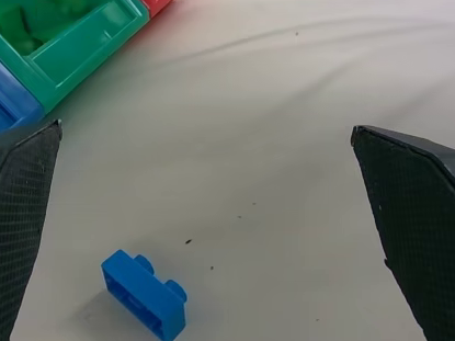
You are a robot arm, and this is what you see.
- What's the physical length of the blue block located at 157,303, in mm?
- ~34 millimeters
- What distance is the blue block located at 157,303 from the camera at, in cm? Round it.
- ~14 centimeters
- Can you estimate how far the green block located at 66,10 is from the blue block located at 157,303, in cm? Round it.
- ~22 centimeters
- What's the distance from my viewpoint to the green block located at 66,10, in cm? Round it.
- ~30 centimeters
